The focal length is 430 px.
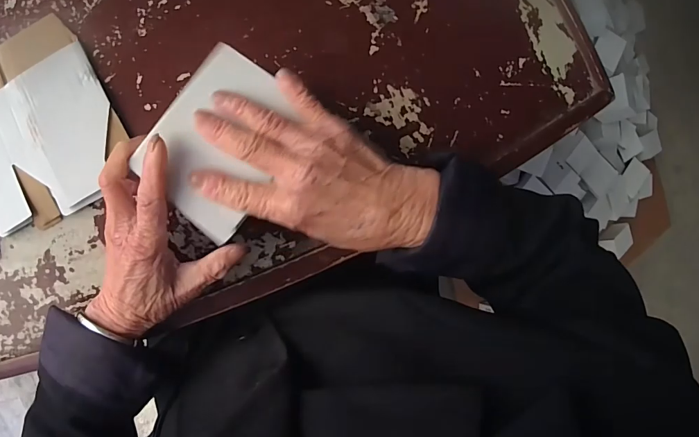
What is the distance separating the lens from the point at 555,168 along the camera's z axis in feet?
3.563

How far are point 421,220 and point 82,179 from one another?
0.280 metres

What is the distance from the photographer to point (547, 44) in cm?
45.9

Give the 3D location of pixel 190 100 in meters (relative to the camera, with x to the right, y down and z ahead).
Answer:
(-0.109, -0.082, 0.274)

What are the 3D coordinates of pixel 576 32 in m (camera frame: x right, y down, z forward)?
(0.313, -0.214, 0.462)

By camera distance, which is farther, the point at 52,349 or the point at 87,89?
the point at 87,89

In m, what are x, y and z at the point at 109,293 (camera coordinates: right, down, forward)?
(-0.176, 0.064, 0.286)

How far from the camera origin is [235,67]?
27.8 cm

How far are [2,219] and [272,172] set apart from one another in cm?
26.7

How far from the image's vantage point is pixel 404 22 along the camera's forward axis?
1.348 feet

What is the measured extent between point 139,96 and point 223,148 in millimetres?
143

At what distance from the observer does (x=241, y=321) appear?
375 mm

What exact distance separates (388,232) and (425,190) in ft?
0.124

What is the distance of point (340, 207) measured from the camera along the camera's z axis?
0.858 feet

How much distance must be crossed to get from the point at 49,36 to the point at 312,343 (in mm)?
375

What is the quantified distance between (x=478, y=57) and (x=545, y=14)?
5.58 inches

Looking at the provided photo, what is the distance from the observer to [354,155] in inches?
10.71

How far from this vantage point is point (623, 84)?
3.117 ft

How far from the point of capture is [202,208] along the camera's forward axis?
0.911ft
